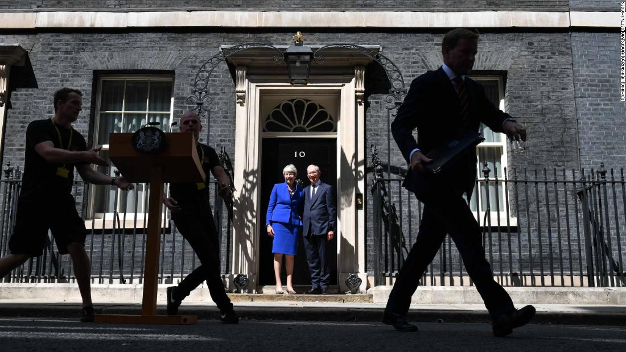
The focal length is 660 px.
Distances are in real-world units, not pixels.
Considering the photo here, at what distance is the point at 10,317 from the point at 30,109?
435 cm

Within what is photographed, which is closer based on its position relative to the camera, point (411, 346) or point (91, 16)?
point (411, 346)

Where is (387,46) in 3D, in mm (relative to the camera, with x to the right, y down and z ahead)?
(1161, -2019, 10383)

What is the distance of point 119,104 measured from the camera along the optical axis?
34.4 feet

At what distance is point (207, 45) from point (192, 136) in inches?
246

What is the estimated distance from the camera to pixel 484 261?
3.82 meters

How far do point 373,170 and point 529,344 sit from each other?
6.58 meters

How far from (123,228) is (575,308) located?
18.9 ft

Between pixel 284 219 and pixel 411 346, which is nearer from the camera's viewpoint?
pixel 411 346

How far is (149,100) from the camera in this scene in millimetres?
10508

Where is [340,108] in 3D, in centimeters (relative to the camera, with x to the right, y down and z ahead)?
(42, -104, 1026)

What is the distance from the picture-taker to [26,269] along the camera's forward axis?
9.42m

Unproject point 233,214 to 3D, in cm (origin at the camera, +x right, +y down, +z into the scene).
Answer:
(-116, 56, 966)

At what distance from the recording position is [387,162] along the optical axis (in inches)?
377

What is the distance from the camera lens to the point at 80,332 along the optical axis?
3.43 metres

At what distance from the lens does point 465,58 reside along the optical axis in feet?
13.6

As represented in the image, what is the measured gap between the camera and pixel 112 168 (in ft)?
33.8

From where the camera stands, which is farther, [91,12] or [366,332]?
[91,12]

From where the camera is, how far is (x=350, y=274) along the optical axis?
369 inches

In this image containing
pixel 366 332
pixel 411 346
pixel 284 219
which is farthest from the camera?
pixel 284 219

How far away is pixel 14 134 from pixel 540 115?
7.99 metres

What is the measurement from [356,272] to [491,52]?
4.04 metres

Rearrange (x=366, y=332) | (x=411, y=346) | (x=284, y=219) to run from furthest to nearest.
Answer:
1. (x=284, y=219)
2. (x=366, y=332)
3. (x=411, y=346)
